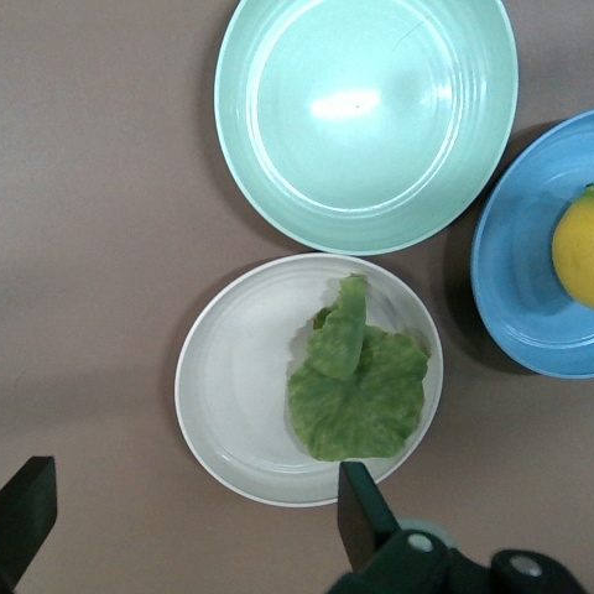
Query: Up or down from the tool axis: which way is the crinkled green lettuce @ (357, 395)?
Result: Down.
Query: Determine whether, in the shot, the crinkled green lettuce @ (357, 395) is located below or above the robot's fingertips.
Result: Above.
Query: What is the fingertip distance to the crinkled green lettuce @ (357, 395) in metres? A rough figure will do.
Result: 0.23 m.
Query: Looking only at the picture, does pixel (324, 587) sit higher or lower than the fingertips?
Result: Lower.
